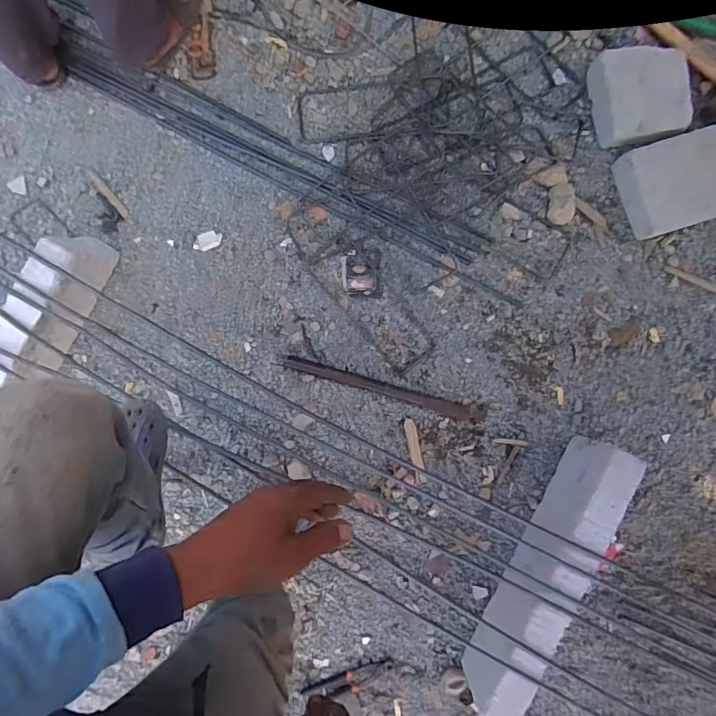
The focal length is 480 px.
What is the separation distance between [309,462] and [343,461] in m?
0.077

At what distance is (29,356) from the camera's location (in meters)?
0.927

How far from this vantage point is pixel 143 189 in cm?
111.3

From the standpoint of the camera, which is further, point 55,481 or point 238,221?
point 238,221

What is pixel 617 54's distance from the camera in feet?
3.572

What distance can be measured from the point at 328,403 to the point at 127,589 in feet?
2.637

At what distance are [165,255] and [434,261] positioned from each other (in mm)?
627

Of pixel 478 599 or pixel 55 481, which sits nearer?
pixel 55 481

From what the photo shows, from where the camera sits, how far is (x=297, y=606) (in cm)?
110.3

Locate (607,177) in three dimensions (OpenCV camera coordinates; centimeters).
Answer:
(59.9, -43.3, 114.6)

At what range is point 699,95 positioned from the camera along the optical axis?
115.8cm

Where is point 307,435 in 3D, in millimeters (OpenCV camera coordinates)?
(-117, 179, 1105)

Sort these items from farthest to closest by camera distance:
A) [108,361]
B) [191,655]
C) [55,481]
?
[108,361], [191,655], [55,481]

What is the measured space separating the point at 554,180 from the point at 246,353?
829 millimetres

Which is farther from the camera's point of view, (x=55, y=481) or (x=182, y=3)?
(x=182, y=3)

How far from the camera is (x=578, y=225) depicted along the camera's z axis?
1.152 m

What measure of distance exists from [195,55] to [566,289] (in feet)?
3.436

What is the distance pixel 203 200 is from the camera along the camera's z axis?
3.679 feet

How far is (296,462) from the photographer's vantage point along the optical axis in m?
1.097

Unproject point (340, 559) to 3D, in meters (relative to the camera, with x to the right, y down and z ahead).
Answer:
(-0.041, 0.464, 1.103)

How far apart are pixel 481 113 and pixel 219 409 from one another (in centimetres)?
92.8

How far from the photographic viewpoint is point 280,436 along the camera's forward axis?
110.6cm

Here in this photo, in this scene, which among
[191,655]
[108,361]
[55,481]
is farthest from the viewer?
[108,361]
